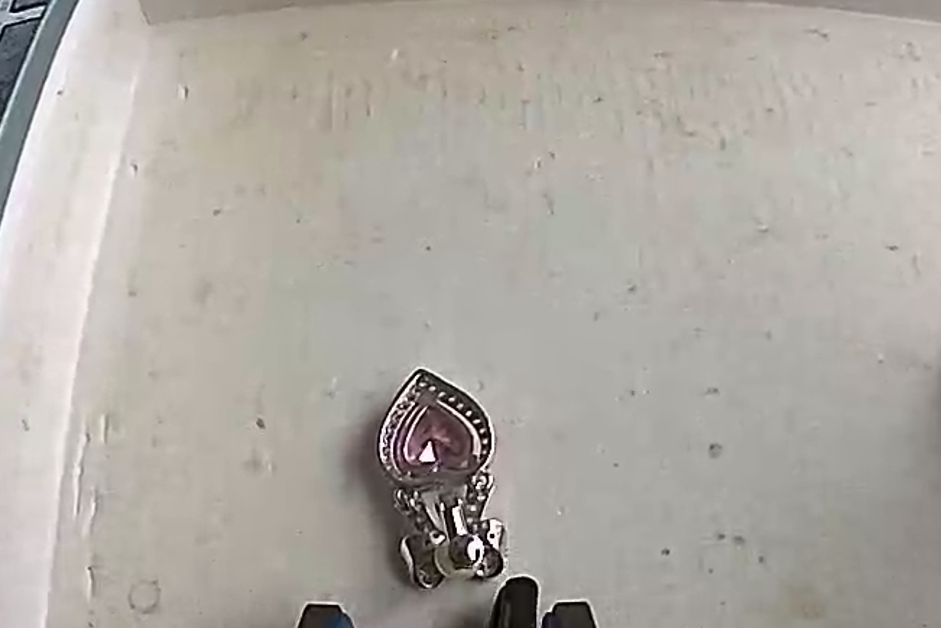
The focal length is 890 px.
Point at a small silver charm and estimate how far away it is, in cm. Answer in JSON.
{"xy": [437, 440], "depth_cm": 13.5}
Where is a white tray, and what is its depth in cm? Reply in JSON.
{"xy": [694, 180], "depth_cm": 16.0}
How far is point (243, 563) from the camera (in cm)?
13.8
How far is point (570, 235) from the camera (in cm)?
15.7
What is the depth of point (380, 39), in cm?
17.8
